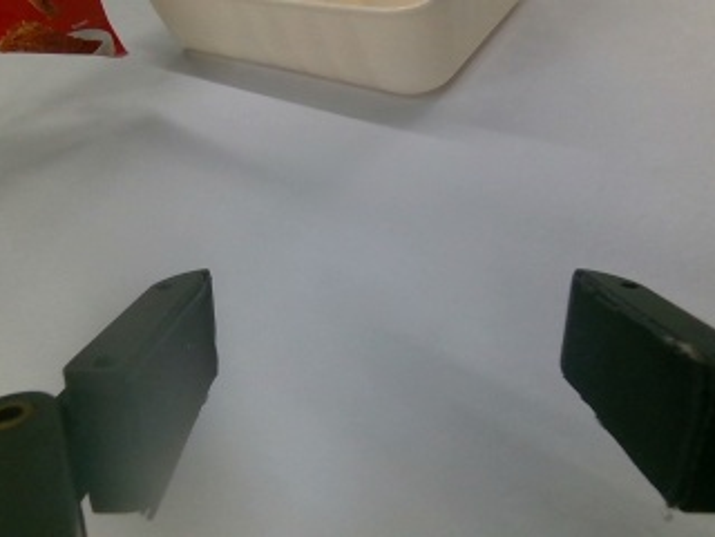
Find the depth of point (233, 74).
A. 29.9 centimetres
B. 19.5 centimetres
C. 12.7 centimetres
A. 29.9 centimetres
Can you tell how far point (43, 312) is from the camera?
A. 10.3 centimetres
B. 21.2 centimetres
B. 21.2 centimetres
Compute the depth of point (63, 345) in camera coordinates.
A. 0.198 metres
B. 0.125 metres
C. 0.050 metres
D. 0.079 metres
A. 0.198 metres
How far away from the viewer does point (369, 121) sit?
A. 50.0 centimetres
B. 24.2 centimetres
B. 24.2 centimetres
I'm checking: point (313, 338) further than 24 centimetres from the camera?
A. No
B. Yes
A. No
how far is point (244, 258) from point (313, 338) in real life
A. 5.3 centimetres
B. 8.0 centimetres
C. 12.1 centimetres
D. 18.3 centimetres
A. 5.3 centimetres
